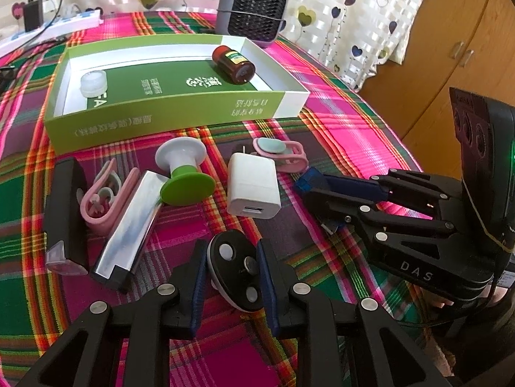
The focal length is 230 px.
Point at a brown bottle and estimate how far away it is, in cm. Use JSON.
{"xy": [240, 69], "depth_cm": 22.2}
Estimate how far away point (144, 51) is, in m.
0.23
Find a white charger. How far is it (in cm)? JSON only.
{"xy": [252, 182], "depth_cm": 14.2}
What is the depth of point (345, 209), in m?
0.13
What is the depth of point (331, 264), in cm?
14.2
